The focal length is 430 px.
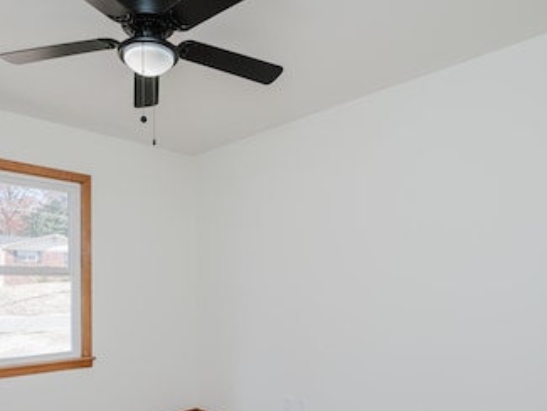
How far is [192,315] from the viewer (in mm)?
4059

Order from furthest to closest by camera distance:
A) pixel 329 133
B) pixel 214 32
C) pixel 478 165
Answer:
pixel 329 133 > pixel 478 165 > pixel 214 32

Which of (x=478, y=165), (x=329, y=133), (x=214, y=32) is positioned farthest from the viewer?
(x=329, y=133)

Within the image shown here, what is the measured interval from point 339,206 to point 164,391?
2255 mm

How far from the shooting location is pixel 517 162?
102 inches

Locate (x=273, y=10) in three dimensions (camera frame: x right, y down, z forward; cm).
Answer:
(-3, -87, 216)

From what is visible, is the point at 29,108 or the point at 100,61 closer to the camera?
the point at 100,61

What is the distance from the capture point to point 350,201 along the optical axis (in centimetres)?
317

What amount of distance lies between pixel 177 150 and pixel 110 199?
2.85 feet

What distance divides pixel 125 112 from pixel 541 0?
7.97 ft

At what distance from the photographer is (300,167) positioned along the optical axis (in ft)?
11.4

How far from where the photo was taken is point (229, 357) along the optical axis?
12.3 feet

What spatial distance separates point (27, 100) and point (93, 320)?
1730mm

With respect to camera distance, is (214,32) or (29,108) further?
(29,108)

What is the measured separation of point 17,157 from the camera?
301 cm

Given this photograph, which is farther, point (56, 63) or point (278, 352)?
point (278, 352)

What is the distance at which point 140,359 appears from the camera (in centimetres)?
354

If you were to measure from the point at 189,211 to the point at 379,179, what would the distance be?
75.5 inches

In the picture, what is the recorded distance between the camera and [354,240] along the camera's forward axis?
3.10 metres

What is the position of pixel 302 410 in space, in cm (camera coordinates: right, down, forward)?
(21, 156, 319)

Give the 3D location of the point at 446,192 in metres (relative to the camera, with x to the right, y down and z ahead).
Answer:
(0.99, -0.05, 2.79)

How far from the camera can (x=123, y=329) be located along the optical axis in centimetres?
348

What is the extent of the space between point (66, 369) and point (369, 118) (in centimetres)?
287
